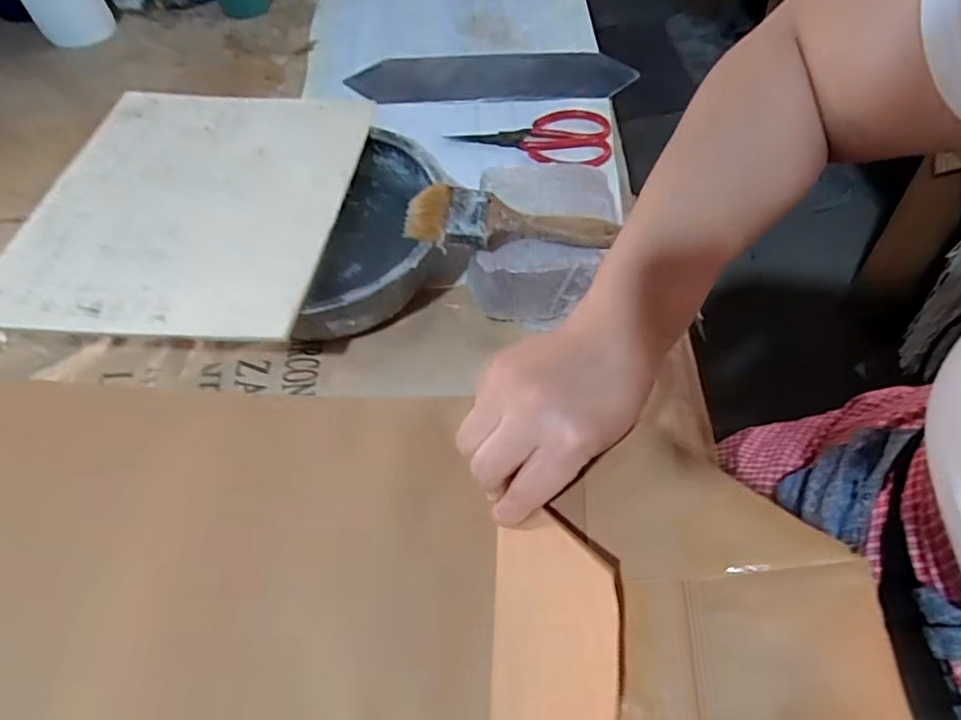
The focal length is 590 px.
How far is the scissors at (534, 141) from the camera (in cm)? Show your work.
Edges: (444, 137), (612, 149)
Real size parallel to the image plane ≈ 18.3 cm
Apparent size = sqrt((612 - 444)^2 + (149 - 137)^2) = 168 px
Depth = focal length * real size / apparent size = 590 * 18.3 / 168 = 64.3 cm
